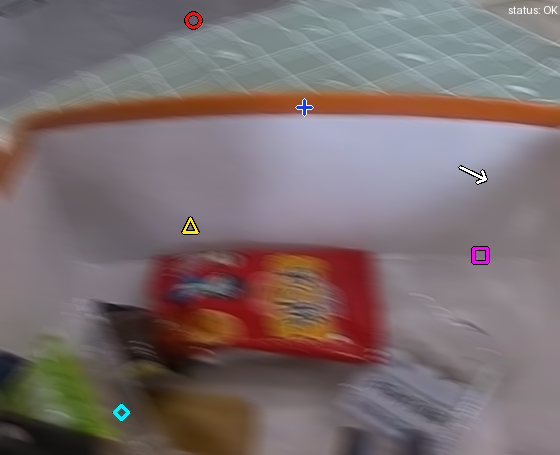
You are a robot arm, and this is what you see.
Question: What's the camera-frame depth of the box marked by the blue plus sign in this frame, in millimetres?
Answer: Maybe 264 mm.

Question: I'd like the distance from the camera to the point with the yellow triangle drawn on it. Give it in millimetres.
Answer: I'd say 320 mm.

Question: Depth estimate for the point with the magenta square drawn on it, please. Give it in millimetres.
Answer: The depth is 329 mm.

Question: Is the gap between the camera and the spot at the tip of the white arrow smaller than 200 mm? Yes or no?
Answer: no

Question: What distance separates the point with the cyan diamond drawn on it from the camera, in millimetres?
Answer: Depth: 189 mm.

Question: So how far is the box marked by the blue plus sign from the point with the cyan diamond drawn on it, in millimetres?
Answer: Close to 155 mm.

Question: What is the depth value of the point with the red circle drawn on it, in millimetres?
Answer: The depth is 1583 mm.

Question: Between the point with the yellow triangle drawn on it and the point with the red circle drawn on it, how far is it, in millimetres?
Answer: Best guess: 1415 mm.

